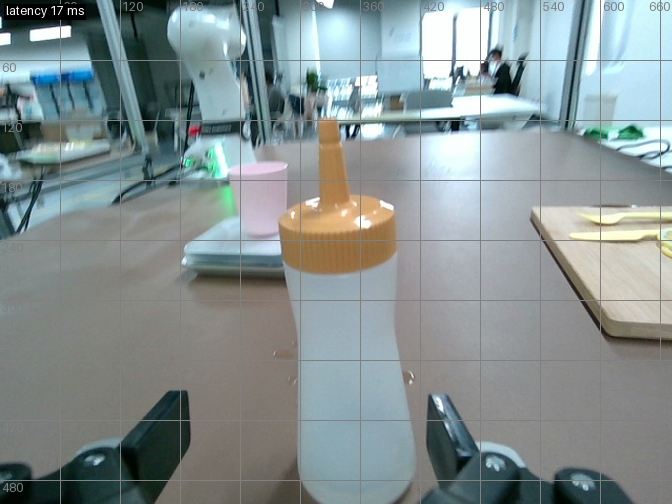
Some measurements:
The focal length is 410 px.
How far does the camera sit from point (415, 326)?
38 cm
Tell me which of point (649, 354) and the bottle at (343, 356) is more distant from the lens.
Point (649, 354)
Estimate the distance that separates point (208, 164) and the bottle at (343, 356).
96 cm
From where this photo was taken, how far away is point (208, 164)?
104 cm
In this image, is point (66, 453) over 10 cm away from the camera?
Yes
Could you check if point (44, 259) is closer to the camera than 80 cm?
Yes
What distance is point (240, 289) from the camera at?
48 cm
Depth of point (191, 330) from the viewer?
40 cm
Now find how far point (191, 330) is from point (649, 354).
40 cm
